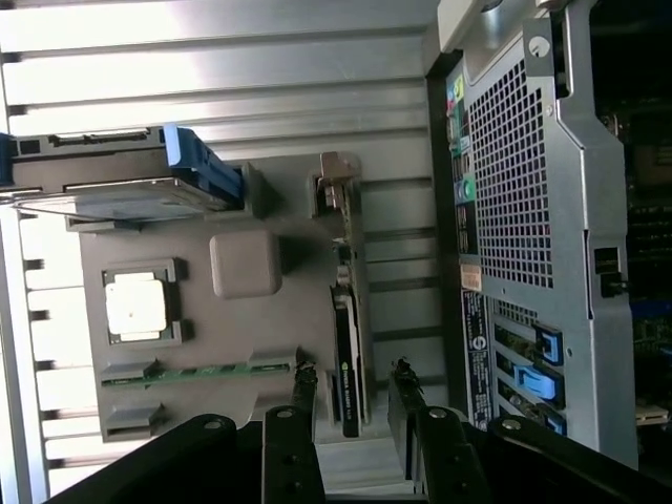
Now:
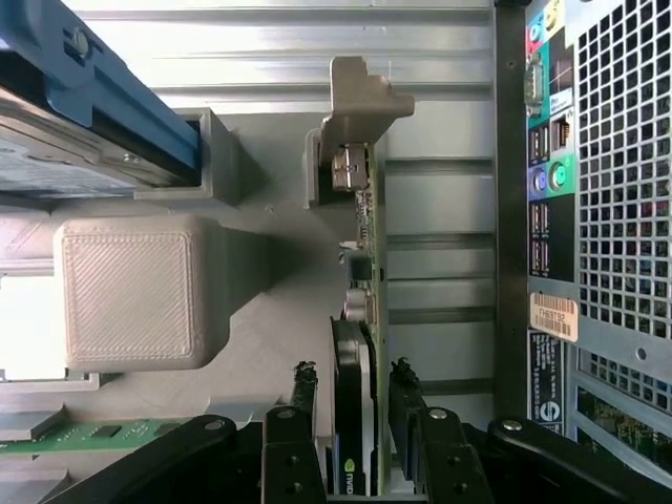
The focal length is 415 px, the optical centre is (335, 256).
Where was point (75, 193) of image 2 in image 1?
[161, 218]
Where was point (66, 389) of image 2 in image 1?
[160, 345]
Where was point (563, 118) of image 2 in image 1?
[466, 153]
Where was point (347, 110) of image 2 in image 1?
[329, 176]
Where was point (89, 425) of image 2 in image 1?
[175, 369]
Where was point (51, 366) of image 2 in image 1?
[151, 331]
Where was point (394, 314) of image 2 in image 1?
[372, 285]
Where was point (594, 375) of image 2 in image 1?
[504, 315]
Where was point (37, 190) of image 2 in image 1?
[140, 218]
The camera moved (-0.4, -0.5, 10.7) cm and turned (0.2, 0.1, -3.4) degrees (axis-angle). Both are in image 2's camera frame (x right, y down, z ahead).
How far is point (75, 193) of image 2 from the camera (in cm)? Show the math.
Match in image 1: (161, 218)
Lens distortion: small
Without the rotation = (161, 218) rotated by (-0.2, -0.1, 3.4) degrees = (163, 209)
Disparity in x = 163 - 75 = 88 px
Pixels from centre = 163 - 335 = -172 px
Depth = (focal length * move right - pixels from centre * move ahead) / disparity = (415 * (-0.4) - (-172) * 10.7) / 88 = (-166 - (-1840.4)) / 88 = 1674.4 / 88 = 19.0 cm
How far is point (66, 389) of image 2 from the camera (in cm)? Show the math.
Match in image 1: (160, 345)
Lens distortion: small
Without the rotation = (160, 345) rotated by (-0.2, -0.1, 3.4) degrees = (154, 336)
Disparity in x = 154 - 66 = 88 px
Pixels from centre = 154 - 335 = -181 px
Depth = (focal length * move right - pixels from centre * move ahead) / disparity = (415 * (-0.4) - (-181) * 10.7) / 88 = (-166 - (-1936.7)) / 88 = 1770.7 / 88 = 20.1 cm
